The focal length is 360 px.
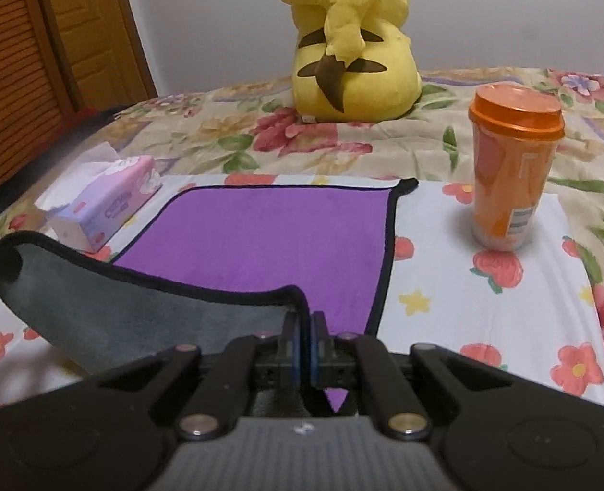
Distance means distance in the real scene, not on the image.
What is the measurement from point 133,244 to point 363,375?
1.264 ft

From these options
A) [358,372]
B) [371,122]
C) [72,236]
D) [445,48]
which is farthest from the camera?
[445,48]

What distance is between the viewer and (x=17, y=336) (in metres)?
0.302

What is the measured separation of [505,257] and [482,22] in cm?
142.9

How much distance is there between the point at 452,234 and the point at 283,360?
10.93 inches

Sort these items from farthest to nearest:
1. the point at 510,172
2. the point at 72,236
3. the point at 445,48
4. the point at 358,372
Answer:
the point at 445,48 → the point at 72,236 → the point at 510,172 → the point at 358,372

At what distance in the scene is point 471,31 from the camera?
120.6cm

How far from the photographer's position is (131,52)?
159.2cm

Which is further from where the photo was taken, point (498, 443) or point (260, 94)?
point (260, 94)

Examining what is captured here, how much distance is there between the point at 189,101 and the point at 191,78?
1.042m

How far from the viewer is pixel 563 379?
18.4 centimetres

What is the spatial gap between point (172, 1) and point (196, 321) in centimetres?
194.6

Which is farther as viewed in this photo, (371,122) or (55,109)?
(55,109)

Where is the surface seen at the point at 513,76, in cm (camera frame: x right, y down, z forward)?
(49.7, -39.4, 65.8)

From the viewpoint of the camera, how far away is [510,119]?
21.5cm

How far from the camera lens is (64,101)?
0.804m

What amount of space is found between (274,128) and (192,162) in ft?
0.527

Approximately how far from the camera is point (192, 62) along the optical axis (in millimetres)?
1689

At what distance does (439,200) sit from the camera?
0.367 m

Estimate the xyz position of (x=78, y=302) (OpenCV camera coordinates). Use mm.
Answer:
(-134, 35, 181)

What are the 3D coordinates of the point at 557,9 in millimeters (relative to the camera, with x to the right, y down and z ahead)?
(1099, -1007, 968)

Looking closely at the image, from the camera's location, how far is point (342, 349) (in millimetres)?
100

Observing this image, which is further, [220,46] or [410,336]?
[220,46]
